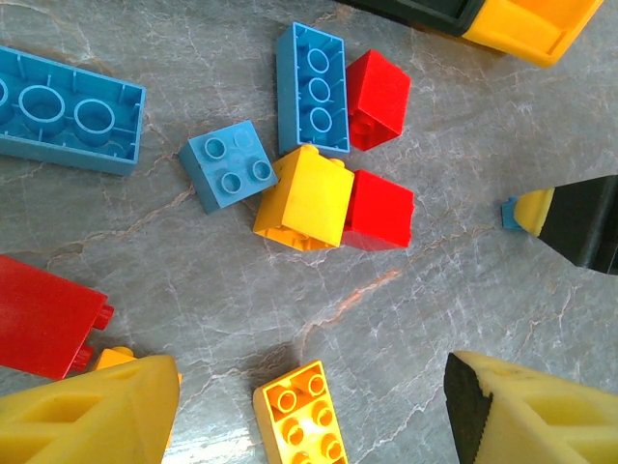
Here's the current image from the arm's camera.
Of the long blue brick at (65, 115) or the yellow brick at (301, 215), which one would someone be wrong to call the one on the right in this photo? the long blue brick
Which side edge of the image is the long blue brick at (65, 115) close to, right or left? left
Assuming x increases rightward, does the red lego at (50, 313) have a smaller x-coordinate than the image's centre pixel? yes
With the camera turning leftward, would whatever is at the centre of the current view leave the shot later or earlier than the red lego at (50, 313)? earlier
